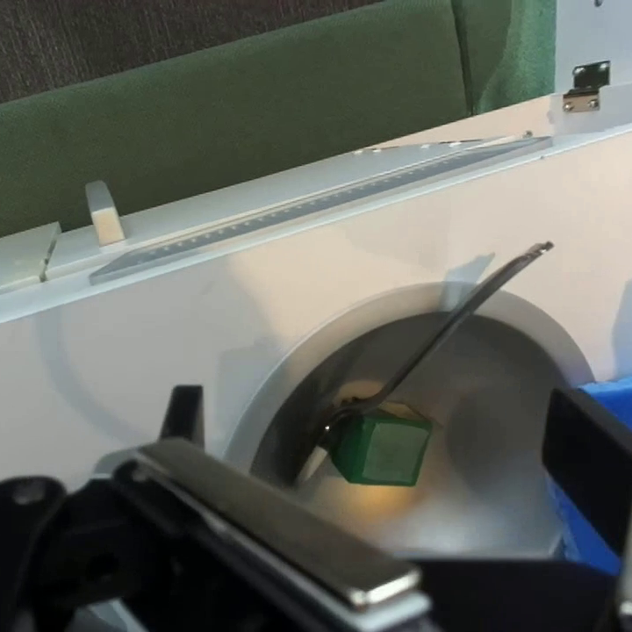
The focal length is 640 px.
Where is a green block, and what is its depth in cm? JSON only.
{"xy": [377, 453], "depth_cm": 28.1}
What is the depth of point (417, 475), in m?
0.287
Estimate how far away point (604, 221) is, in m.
0.239
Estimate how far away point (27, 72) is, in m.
0.934
